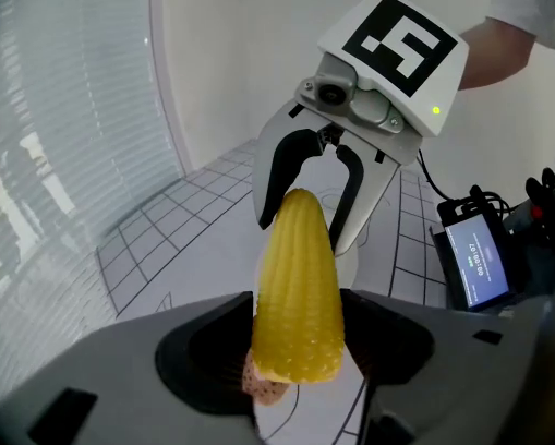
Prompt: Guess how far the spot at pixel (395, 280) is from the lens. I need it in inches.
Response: Around 7.2 inches

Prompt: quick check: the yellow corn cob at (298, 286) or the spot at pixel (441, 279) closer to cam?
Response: The yellow corn cob at (298, 286)

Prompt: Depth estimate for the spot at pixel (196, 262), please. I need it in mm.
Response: Around 234 millimeters

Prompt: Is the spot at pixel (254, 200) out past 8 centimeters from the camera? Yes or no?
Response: Yes

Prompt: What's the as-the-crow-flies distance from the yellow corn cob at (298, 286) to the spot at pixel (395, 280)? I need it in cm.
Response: Around 18.5 centimeters

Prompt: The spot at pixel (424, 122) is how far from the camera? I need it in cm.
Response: Around 6.6 centimeters

